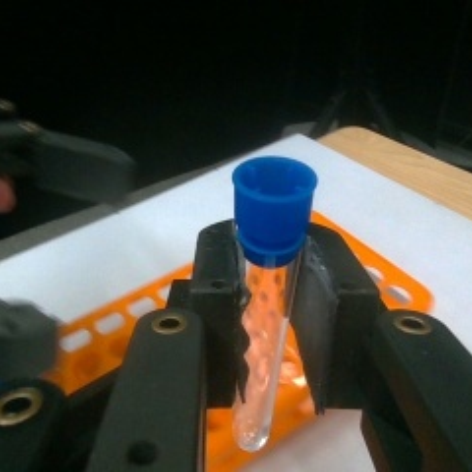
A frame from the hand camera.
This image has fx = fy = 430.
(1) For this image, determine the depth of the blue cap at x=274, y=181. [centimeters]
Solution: It's 8 centimeters away.
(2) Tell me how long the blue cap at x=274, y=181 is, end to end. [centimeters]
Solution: 2 centimeters end to end.
